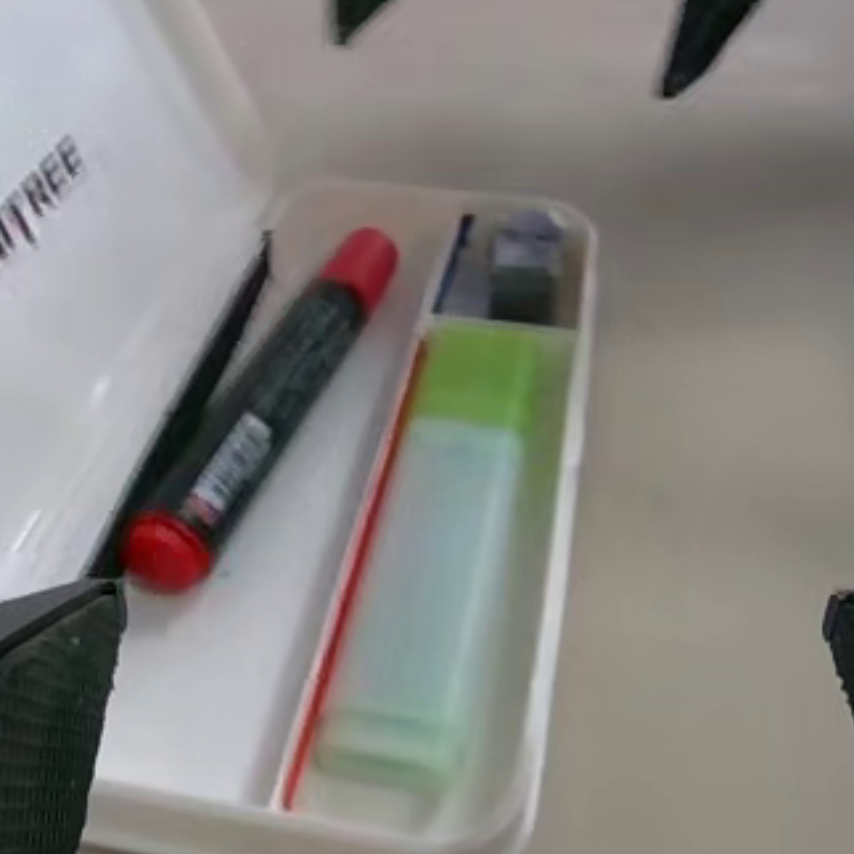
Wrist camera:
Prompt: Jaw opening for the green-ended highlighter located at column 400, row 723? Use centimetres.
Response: Something like 2.7 centimetres.

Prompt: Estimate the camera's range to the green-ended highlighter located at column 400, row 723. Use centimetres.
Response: The camera is 17.9 centimetres from the green-ended highlighter located at column 400, row 723.

